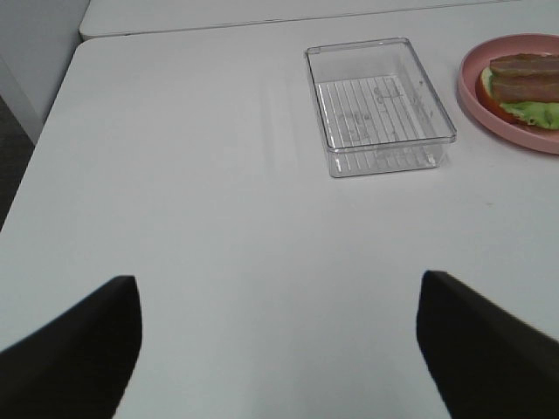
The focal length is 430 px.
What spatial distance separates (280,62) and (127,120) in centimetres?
22.9

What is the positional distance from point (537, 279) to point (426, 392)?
148 mm

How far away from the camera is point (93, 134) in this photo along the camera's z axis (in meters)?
0.541

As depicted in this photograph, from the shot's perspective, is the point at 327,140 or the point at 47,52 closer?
the point at 327,140

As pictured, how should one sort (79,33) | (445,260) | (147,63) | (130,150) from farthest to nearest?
(79,33)
(147,63)
(130,150)
(445,260)

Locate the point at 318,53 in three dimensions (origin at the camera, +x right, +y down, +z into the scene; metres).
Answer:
(0.052, -0.176, 0.557)

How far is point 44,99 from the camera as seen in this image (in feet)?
1.931

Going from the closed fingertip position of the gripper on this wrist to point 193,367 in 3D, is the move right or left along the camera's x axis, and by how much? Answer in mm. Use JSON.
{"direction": "left", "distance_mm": 68}

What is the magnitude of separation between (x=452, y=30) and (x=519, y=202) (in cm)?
33.0

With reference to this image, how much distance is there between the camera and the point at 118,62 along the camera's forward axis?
0.644 meters

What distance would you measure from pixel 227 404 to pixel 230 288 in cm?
9.7

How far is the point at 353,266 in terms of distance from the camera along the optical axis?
1.317ft

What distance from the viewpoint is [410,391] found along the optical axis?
0.329m

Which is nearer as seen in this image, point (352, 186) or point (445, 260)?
point (445, 260)

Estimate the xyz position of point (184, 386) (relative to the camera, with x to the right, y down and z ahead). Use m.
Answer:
(-0.073, 0.154, 0.340)

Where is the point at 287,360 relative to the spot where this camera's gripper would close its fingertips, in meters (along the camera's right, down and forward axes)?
(0.008, 0.105, 0.227)

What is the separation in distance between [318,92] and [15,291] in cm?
40.8

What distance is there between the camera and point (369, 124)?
53.0 cm

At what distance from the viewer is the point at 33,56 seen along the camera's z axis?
0.568 meters

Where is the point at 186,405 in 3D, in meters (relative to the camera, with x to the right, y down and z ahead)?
(-0.070, 0.164, 0.331)

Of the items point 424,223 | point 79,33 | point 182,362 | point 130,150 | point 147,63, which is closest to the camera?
point 182,362

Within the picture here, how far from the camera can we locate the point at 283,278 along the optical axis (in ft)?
1.302

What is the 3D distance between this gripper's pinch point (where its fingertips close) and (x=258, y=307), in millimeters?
269

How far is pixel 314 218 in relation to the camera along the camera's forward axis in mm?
440

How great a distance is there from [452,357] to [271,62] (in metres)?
0.570

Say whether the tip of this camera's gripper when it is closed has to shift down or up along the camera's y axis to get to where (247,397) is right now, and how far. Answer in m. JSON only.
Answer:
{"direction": "down", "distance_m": 0.127}
